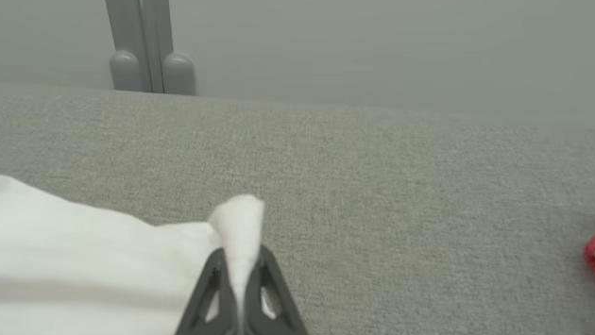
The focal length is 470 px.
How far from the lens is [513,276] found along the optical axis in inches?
8.46

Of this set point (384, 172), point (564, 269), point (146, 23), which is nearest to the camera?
point (564, 269)

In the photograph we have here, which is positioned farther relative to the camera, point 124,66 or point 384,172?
point 124,66

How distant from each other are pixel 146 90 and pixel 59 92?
1.059 feet

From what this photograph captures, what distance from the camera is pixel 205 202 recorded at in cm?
22.1

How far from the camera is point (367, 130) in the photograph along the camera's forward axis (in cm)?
29.2

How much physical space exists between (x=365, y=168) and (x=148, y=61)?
1.386 feet

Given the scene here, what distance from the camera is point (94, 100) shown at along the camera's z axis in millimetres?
294

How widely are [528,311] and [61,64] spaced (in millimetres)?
593

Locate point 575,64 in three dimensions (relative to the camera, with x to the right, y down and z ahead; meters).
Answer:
(0.303, -0.111, 0.577)

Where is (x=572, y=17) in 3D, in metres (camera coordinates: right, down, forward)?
(0.282, -0.153, 0.546)

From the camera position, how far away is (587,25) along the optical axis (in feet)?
1.808

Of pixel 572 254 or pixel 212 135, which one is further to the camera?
pixel 212 135

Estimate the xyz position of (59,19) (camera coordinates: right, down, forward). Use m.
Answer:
(-0.290, -0.183, 0.551)

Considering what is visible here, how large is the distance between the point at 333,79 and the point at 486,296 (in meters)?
0.428

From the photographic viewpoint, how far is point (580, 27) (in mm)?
552

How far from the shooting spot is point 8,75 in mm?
597

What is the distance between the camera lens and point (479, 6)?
1.769 ft

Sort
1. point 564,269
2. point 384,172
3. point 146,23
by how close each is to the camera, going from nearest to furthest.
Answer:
point 564,269, point 384,172, point 146,23

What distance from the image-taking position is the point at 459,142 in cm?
29.1

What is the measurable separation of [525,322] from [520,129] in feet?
0.488

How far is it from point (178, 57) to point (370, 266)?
45.6cm

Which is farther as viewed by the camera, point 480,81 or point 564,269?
point 480,81
